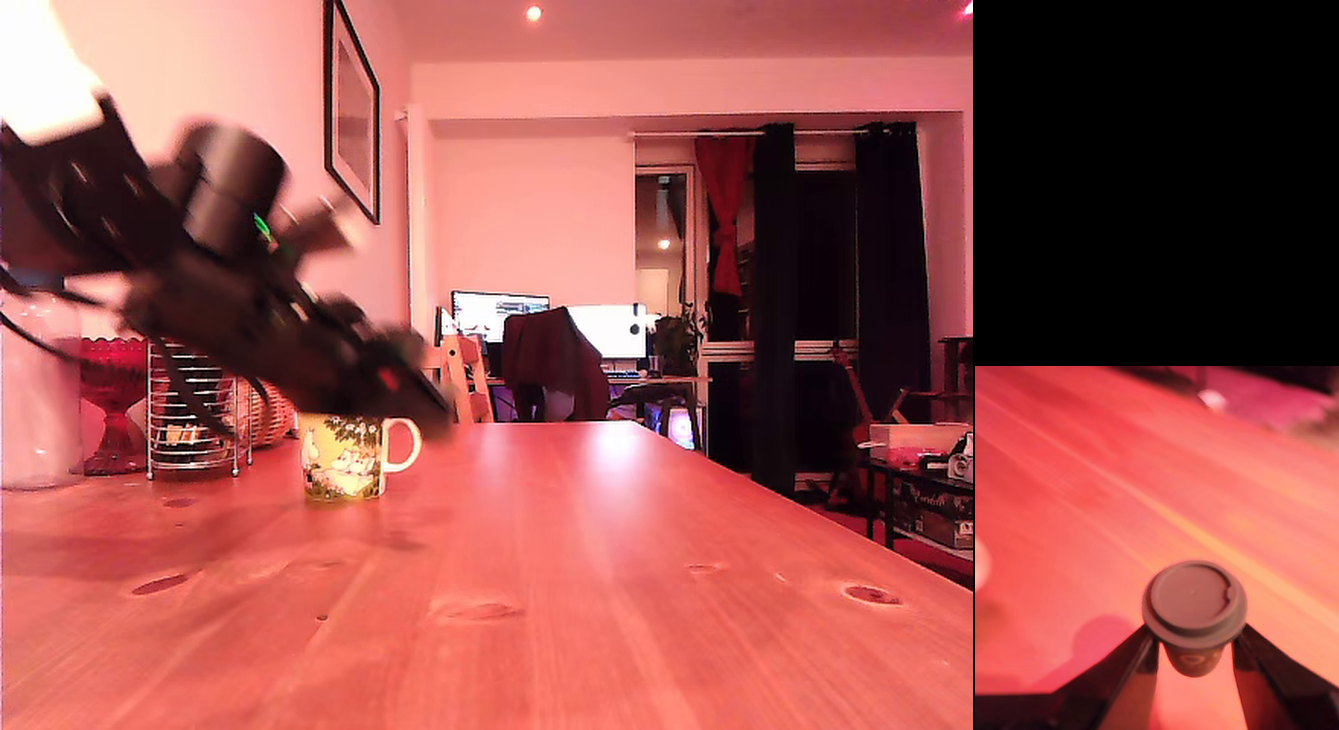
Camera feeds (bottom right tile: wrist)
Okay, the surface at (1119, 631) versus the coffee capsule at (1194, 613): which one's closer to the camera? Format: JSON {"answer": "coffee capsule at (1194, 613)"}
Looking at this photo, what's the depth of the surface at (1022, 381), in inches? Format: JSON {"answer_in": 20.4}
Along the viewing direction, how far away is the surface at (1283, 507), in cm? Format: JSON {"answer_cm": 28.7}
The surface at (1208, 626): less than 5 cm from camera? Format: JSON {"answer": false}
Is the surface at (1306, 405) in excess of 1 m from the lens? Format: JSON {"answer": true}
